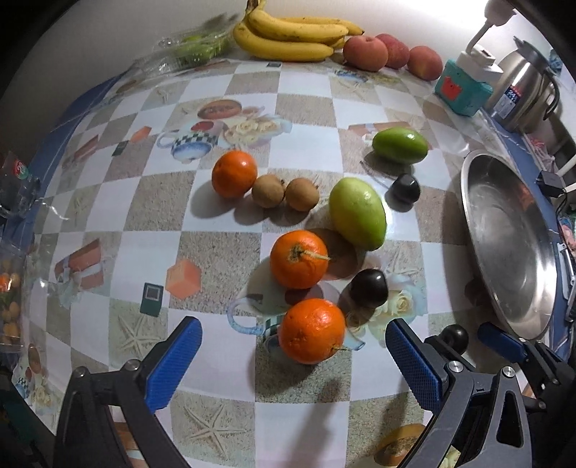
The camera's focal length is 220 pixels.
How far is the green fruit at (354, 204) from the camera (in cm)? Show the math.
Physical span ≈ 5.1 cm
Opposite edges: (347, 177), (368, 250)
Span in pixels = √((368 - 347)² + (250 - 177)²) = 76 px
Distance from the camera = focal length × physical span / span in pixels = 220 × 5.1 / 76 = 14.8 cm
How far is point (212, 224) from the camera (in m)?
0.16
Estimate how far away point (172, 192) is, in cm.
17.2
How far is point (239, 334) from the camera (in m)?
0.14
